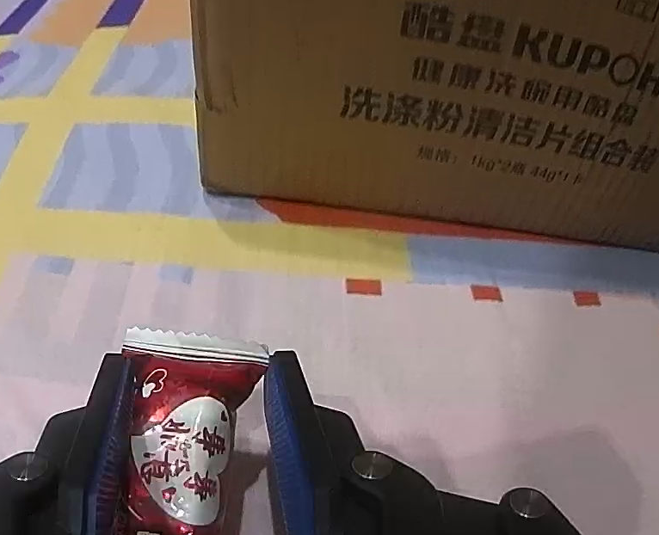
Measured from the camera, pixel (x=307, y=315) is 0.186 m away.
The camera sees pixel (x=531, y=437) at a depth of 0.166 m.
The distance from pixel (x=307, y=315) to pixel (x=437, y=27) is 0.106 m.
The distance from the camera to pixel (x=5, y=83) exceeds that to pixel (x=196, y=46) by 0.099 m.
